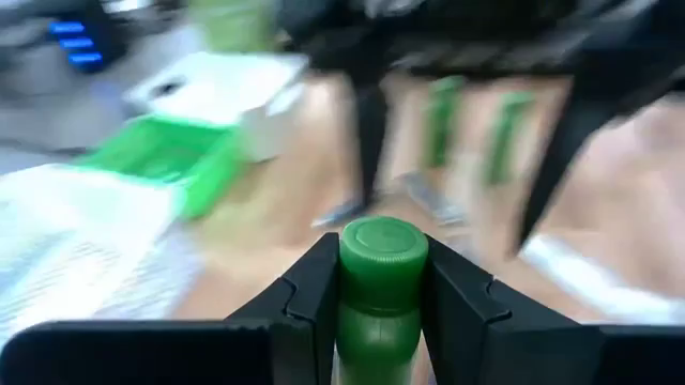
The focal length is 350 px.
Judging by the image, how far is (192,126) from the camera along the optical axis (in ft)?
1.396

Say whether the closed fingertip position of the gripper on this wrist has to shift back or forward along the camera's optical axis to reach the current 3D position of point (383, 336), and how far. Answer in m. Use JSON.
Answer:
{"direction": "back", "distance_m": 0.026}

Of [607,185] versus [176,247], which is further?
[607,185]

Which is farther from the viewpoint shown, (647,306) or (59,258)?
(59,258)

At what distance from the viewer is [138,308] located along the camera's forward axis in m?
0.257

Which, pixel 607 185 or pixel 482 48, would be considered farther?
pixel 607 185

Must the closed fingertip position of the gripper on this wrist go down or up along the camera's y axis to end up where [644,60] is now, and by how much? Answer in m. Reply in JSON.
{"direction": "up", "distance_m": 0.060}

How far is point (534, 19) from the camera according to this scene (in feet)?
0.426

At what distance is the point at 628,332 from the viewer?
0.115 ft

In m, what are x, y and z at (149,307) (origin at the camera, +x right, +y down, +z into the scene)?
(-0.153, 0.088, 0.269)

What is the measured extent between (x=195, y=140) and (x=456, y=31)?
0.378m

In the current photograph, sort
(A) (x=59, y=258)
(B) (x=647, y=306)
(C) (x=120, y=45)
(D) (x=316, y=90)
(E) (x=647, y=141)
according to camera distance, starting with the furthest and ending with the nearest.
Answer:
1. (C) (x=120, y=45)
2. (D) (x=316, y=90)
3. (E) (x=647, y=141)
4. (A) (x=59, y=258)
5. (B) (x=647, y=306)

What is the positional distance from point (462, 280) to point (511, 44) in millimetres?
110

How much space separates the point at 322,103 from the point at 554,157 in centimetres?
45.8

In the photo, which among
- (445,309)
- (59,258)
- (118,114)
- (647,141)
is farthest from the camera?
(118,114)

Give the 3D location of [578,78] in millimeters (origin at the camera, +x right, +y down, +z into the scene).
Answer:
(78, -39, 115)

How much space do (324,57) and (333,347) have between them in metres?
0.117

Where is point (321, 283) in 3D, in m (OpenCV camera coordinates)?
(-0.005, 0.018, 0.072)

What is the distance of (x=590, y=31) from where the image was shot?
0.415 feet

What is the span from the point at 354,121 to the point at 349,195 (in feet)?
0.790

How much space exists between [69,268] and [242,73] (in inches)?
13.25

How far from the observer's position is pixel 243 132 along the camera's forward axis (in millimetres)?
405

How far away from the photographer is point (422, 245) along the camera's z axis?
85 mm

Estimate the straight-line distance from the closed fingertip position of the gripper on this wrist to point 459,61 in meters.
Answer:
0.093

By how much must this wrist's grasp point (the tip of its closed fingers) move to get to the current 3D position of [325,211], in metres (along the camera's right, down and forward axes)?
(-0.031, -0.002, 0.267)

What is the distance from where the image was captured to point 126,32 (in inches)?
118.70

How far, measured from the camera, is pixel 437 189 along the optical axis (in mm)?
383
